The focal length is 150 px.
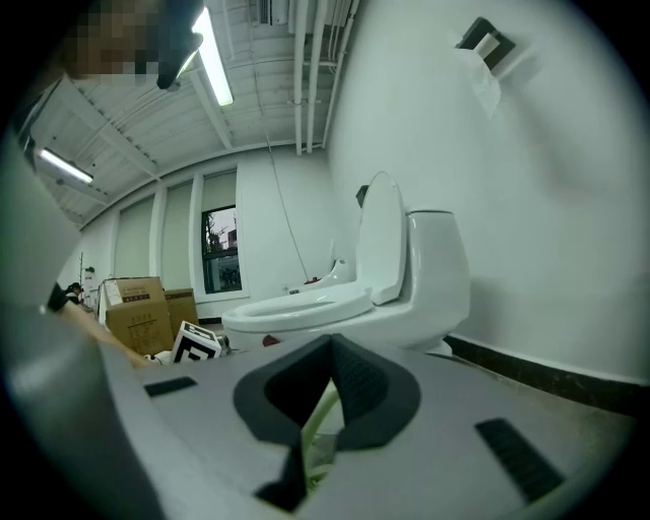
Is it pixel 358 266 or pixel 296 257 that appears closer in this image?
pixel 358 266

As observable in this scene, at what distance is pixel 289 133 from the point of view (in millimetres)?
2096

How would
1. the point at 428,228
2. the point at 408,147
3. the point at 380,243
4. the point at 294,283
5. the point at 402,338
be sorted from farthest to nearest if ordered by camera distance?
1. the point at 294,283
2. the point at 408,147
3. the point at 380,243
4. the point at 428,228
5. the point at 402,338

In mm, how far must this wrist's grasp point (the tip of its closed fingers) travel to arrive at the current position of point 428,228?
357

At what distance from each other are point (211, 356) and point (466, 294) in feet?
1.793

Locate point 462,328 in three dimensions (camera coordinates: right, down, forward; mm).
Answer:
(603, 320, 539)

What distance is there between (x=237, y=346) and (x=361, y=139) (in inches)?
61.79

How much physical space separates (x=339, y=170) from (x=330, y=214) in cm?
67.9

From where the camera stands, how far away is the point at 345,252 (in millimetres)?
2185

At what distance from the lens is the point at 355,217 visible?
1597 millimetres

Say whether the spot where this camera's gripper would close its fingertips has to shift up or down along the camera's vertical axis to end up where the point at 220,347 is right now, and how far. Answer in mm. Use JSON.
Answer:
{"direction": "down", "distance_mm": 71}

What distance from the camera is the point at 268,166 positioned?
223.4 centimetres

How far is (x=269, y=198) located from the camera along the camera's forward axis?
7.190 feet

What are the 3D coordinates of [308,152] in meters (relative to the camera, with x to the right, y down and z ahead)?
(-0.396, -1.831, 2.319)

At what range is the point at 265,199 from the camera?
2.181 m

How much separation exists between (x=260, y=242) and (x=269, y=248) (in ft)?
0.554

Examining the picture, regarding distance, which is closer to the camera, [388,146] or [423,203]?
[423,203]

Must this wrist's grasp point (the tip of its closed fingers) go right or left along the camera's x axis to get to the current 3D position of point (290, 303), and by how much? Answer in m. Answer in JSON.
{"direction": "left", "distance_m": 0.144}

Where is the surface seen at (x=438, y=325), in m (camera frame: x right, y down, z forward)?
(0.253, 0.158, 0.303)

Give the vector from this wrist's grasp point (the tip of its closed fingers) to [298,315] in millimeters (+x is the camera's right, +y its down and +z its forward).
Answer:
(-59, 60, 185)

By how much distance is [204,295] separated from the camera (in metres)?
1.947

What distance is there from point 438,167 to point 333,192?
1.971 meters

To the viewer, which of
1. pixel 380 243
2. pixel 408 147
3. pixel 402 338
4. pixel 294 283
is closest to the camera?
pixel 402 338

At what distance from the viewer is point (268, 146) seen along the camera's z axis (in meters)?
2.169

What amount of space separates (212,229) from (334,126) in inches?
97.46

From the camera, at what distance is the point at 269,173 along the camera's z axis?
2.227 m

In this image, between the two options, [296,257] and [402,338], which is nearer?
[402,338]
